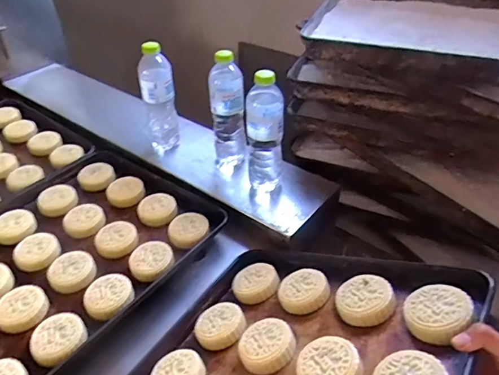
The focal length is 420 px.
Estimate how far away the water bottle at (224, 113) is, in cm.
80.3
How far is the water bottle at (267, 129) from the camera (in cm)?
73.0
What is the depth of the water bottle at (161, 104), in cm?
87.9
